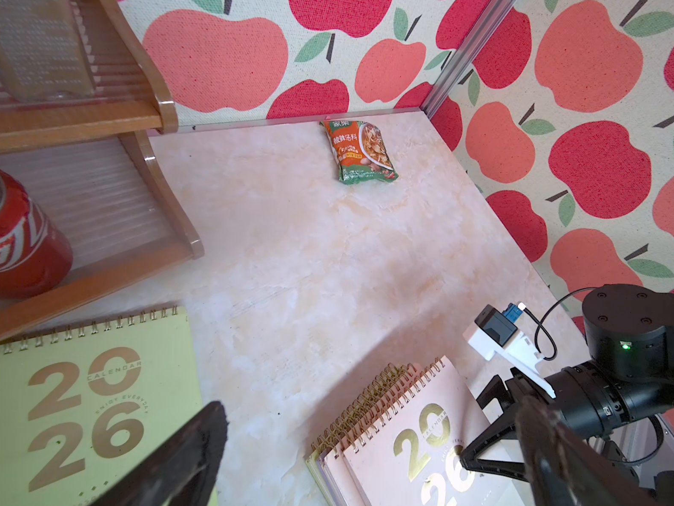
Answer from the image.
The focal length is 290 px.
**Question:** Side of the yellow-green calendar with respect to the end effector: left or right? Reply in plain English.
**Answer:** It's left for the yellow-green calendar.

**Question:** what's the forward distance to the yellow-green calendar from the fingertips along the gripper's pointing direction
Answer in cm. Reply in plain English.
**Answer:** I'd say 9.7cm.

